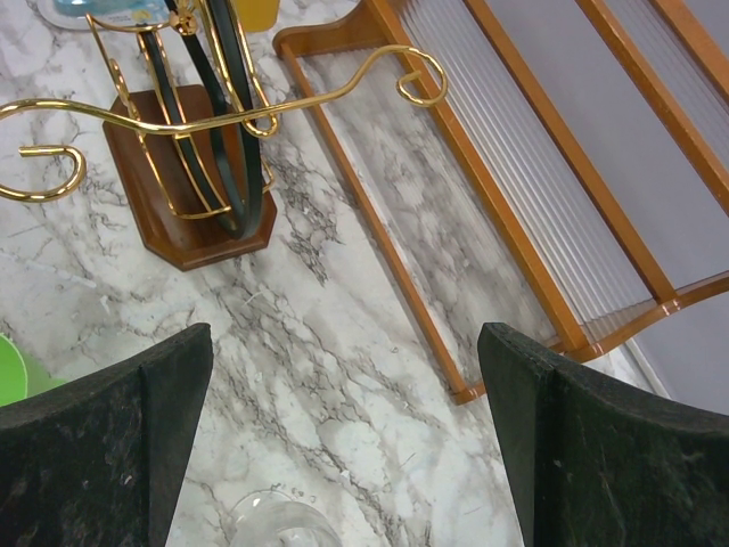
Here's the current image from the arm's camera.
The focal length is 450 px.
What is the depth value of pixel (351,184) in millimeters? 526 millimetres.
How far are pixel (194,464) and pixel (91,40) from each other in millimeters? 477 millimetres.
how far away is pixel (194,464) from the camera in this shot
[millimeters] 386 millimetres.
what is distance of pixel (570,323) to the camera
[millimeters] 368 millimetres.
